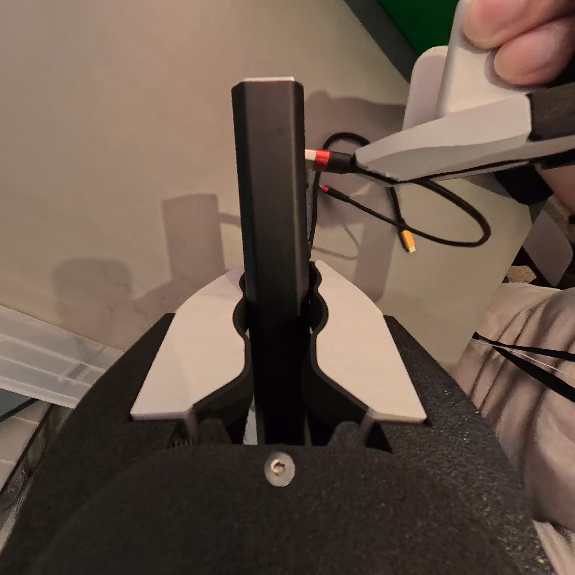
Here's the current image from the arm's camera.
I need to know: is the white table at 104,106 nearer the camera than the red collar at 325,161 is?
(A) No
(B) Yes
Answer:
A
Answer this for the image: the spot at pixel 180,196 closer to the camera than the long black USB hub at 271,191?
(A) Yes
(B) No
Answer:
B
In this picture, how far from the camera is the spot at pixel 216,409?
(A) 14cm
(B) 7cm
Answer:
B
